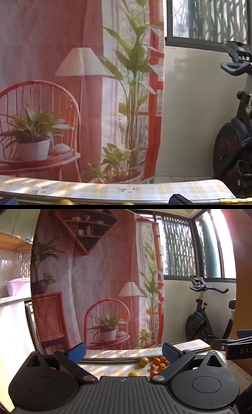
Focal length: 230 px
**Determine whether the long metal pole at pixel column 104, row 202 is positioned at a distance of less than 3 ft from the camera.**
Yes.

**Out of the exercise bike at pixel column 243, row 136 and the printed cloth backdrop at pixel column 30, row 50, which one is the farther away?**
exercise bike

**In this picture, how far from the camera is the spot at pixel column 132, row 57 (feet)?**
3.7

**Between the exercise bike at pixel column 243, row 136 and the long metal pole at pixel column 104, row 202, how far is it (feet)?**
3.2

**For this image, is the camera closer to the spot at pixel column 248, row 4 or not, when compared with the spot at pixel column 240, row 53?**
No.

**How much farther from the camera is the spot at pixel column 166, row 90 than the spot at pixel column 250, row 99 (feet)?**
1.1

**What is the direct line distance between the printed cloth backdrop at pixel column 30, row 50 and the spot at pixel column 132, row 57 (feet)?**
1.6

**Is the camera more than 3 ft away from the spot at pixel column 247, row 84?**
Yes.

